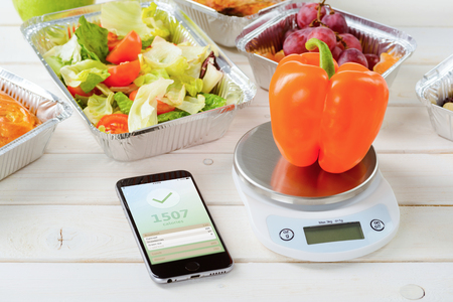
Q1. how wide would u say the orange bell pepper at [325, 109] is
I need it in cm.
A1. Roughly 11.2 cm

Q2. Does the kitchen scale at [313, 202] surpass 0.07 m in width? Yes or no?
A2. Yes

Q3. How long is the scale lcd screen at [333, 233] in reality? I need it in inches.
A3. Roughly 2.0 in

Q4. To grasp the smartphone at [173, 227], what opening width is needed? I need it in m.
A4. Roughly 0.072 m

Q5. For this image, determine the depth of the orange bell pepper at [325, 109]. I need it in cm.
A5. Roughly 63.4 cm

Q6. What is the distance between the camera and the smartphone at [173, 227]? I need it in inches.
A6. Roughly 25.1 in

